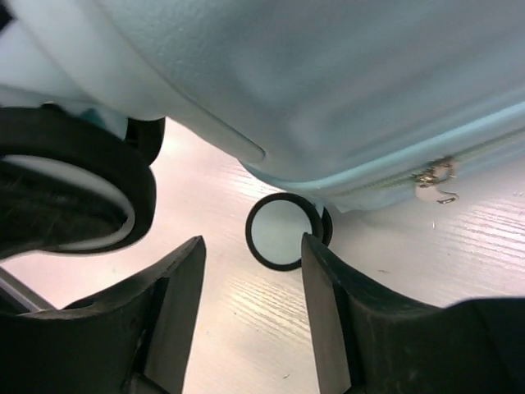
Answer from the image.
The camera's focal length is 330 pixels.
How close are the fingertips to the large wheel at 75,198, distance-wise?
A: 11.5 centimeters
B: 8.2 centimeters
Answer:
B
